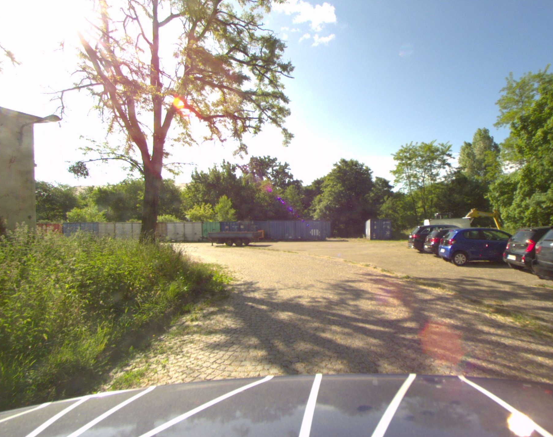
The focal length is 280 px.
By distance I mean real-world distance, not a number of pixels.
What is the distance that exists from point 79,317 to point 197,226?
34.0 metres

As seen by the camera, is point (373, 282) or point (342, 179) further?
point (342, 179)

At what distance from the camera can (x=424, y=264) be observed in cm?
1114

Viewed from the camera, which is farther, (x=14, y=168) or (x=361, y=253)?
(x=361, y=253)

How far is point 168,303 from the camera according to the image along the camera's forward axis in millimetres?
5819

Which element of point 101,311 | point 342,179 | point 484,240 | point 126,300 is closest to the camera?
point 101,311

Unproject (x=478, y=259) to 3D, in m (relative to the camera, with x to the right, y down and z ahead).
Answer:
(7.61, 1.50, 9.29)

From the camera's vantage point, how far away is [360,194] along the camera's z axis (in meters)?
54.8

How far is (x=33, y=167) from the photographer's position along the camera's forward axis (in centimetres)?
1234

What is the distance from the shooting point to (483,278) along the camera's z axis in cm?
775

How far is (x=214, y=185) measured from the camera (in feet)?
185

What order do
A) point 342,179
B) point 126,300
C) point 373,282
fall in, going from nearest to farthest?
1. point 126,300
2. point 373,282
3. point 342,179

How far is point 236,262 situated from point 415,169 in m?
43.7

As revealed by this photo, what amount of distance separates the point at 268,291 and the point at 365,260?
7639 mm

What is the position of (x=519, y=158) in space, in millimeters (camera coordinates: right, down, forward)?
(25637, -6449, 26052)

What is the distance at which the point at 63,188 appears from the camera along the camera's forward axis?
247 feet

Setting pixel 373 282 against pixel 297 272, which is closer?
pixel 373 282

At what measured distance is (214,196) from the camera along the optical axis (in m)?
62.9

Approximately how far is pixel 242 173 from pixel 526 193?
48.3 metres

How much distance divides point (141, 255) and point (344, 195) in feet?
133

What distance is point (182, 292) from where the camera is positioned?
266 inches

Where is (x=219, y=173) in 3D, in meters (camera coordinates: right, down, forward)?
(-10.13, -8.29, 55.25)

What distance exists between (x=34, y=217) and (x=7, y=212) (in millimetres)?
844
